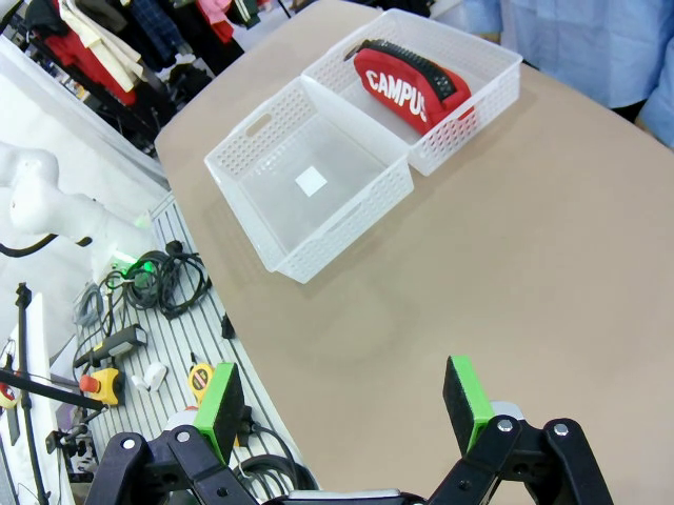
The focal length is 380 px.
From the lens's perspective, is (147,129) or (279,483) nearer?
(279,483)

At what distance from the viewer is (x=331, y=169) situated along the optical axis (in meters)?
0.56

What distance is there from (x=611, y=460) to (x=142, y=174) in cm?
229.0

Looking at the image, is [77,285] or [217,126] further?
[77,285]

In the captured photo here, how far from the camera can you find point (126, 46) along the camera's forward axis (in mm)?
1308

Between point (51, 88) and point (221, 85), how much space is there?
50.68 inches

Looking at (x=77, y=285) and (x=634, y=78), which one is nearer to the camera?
(x=634, y=78)

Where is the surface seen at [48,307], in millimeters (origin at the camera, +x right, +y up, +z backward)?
(-1703, -283, -1804)

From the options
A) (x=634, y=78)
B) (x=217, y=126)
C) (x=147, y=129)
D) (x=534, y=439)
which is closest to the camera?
(x=534, y=439)

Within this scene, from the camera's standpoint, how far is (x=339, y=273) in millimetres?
484

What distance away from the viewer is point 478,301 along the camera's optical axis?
39.3 cm

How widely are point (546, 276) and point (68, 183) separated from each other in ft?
6.82

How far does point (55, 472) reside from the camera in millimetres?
630

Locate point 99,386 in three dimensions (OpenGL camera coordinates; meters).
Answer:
(-0.537, -0.287, -0.718)

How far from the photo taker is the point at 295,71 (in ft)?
2.42

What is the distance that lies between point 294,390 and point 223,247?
0.883 feet

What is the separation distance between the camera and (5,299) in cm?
153.1

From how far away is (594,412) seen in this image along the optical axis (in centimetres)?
29.1

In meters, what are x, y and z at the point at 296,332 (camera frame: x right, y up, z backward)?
(-0.051, -0.092, -0.475)

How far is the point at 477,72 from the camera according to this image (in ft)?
1.65

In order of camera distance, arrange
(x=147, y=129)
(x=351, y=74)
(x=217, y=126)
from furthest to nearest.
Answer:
(x=147, y=129) → (x=217, y=126) → (x=351, y=74)

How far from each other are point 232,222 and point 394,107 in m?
0.32

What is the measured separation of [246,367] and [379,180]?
1.341 ft
